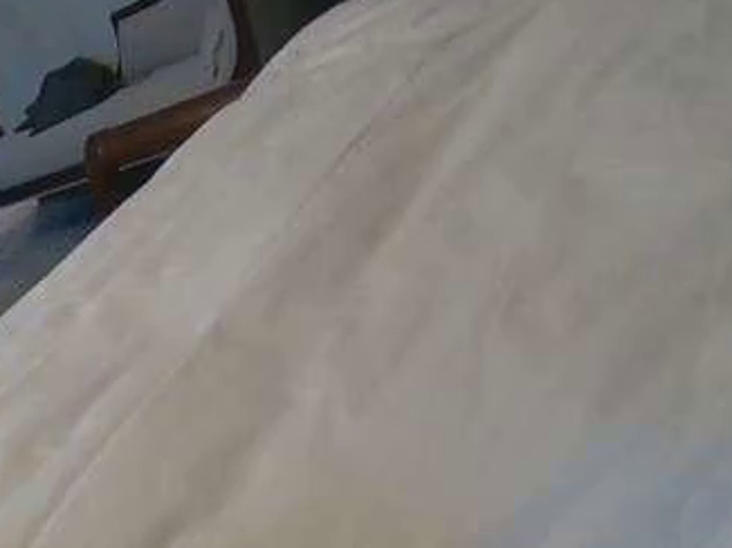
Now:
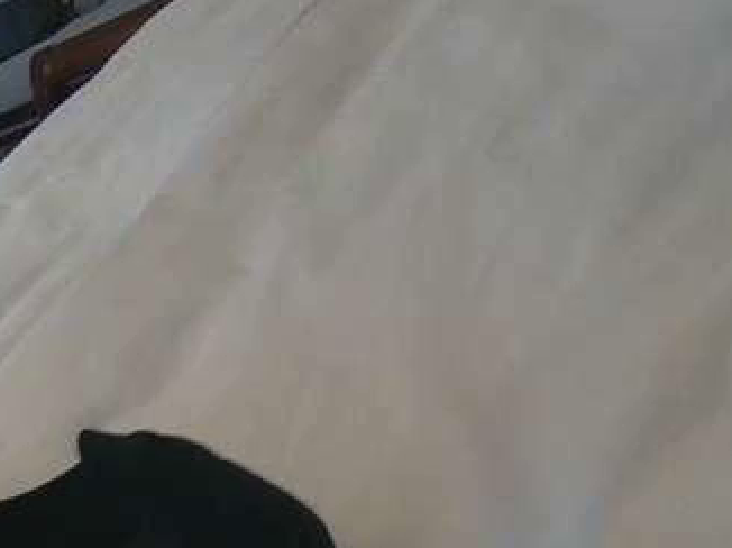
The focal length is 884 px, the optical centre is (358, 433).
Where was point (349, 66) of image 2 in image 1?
[387, 207]
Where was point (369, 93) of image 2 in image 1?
[405, 238]
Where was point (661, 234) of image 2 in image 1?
[637, 411]
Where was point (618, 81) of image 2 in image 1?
[614, 260]
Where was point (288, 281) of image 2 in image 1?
[333, 417]
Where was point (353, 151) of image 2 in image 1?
[390, 296]
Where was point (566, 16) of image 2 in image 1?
[576, 187]
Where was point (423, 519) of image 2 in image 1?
out of view
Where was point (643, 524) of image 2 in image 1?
out of view
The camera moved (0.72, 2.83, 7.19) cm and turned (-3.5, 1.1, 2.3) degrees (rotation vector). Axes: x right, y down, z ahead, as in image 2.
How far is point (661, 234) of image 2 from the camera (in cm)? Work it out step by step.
Match in image 1: (637, 411)
Lens distortion: small
With the camera's turn undone = (637, 411) rotated by (3.5, -1.1, -2.3) degrees = (617, 346)
Shift in y = 346 - 234 = 112 px
Pixels from centre = 346 - 433 = -87 px
Depth = (focal length * move down - pixels from centre * move ahead) / shift = (884 * 2.83 - (-87) * 7.19) / 112 = (2501.72 - (-625.53)) / 112 = 3127.25 / 112 = 27.9 cm
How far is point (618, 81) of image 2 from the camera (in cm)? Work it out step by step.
Match in image 1: (614, 260)
Lens distortion: small
With the camera's turn undone = (614, 260) rotated by (3.5, -1.1, -2.3) degrees = (591, 194)
Shift in y = 194 - 81 = 113 px
Pixels from centre = 194 - 433 = -239 px
Depth = (focal length * move down - pixels from centre * move ahead) / shift = (884 * 2.83 - (-239) * 7.19) / 113 = (2501.72 - (-1718.41)) / 113 = 4220.13 / 113 = 37.3 cm
